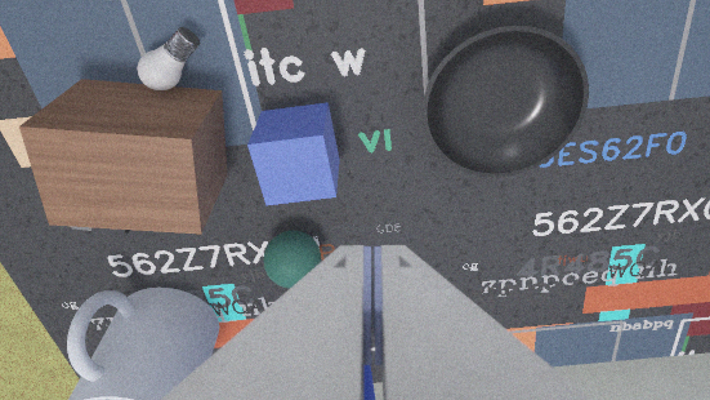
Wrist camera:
**Is the cube at <295, 154> positioned to the left or right of the gripper in this frame?
[A] right
[B] left**
[B] left

**Would you say the bowl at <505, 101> is less than 0.17 m from the gripper's fingertips?
[A] No
[B] Yes**
[A] No

**Sideways, where's the ball compared to the fingertips?
[A] right: 0.055 m
[B] left: 0.055 m**
[B] left: 0.055 m

**Before grasping the mug at <132, 360>, what lateral and vertical alignment move is needed?
[A] left: 0.162 m and down: 0.212 m
[B] right: 0.162 m and down: 0.212 m
[C] right: 0.162 m and up: 0.212 m
[D] left: 0.162 m and up: 0.212 m**
[A] left: 0.162 m and down: 0.212 m

**How far must you still advance to be level with the block at <129, 156>?
[A] 0.143 m
[B] 0.284 m**
[A] 0.143 m

**0.39 m forward along the gripper axis — would that still leave it short of the bulb?
[A] No
[B] Yes**
[A] No

**Which side would I find the bulb on relative to my fingers, left or right?
[A] left
[B] right**
[A] left

**If we only count the gripper's forward direction, how far is the cube at <295, 154> from the fingertips?
[A] 0.036 m
[B] 0.076 m
[C] 0.162 m**
[C] 0.162 m

